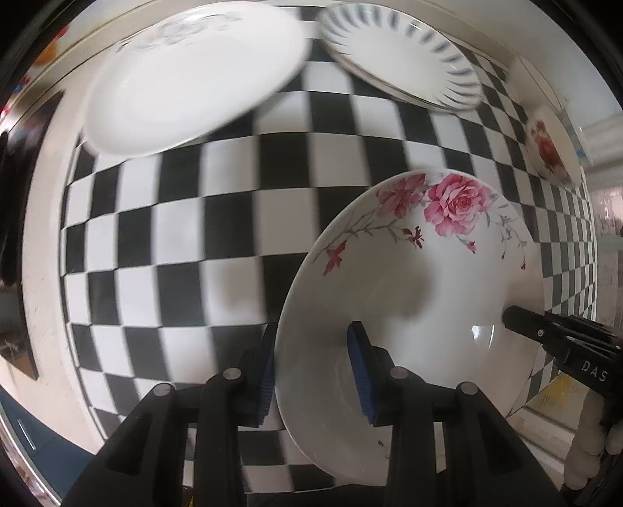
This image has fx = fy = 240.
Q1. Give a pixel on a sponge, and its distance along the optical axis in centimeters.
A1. No sponge visible.

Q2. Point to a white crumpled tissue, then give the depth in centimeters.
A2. Not in view.

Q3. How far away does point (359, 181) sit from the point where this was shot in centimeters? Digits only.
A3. 15.9

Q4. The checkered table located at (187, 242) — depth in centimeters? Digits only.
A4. 14.1

